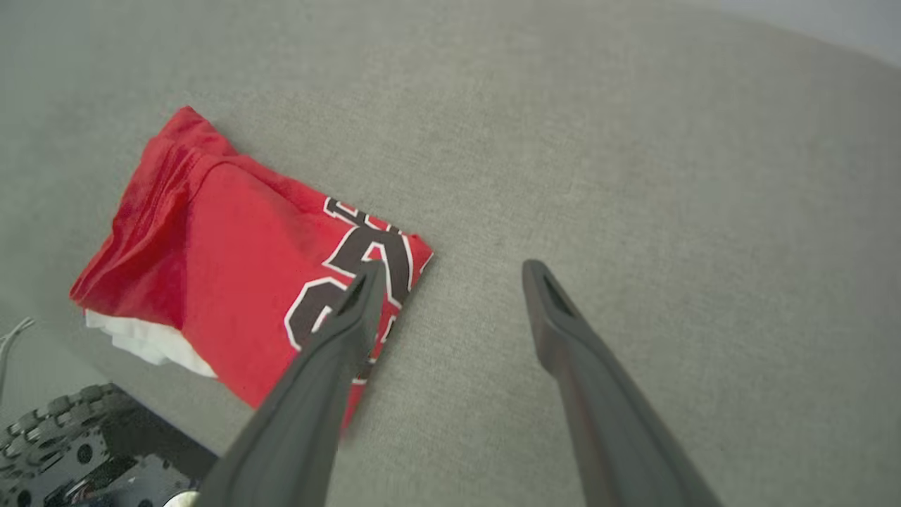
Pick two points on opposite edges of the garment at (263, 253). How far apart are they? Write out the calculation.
True span ≈ 13.1 cm
Endpoints: (204, 360), (303, 184)
Apparent span = sqrt((303 - 204)^2 + (360 - 184)^2) = 202 px
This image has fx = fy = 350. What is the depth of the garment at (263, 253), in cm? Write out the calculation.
Depth = focal length * true span / apparent span = 350 * 13.1 / 202 = 22.7 cm
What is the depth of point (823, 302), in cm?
21.2
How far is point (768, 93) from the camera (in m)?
0.265
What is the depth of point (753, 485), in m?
0.187
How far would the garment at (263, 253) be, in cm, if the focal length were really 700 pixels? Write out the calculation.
Depth = focal length * true span / apparent span = 700 * 13.1 / 202 = 45.4 cm
